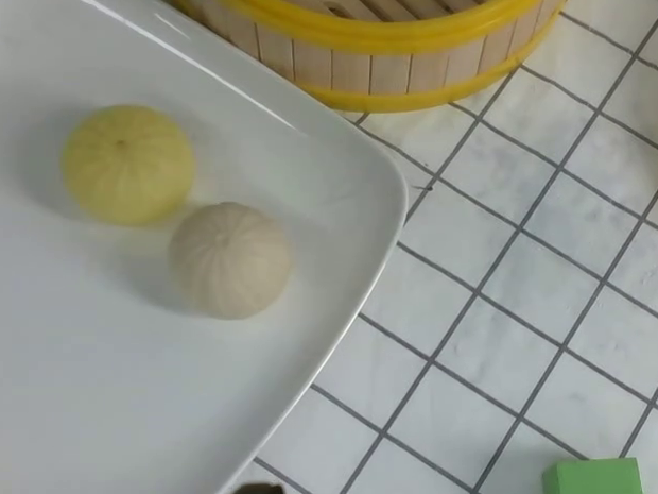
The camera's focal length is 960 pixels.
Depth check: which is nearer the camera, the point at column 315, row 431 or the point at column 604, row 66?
The point at column 315, row 431.
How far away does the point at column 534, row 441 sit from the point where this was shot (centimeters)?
Approximately 42.2cm.
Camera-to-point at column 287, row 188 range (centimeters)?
Approximately 46.5cm.
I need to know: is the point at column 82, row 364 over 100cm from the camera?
No.
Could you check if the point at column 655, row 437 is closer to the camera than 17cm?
No.
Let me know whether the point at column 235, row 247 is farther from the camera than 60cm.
No.
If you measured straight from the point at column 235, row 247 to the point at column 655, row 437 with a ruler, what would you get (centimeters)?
Approximately 20.6cm.
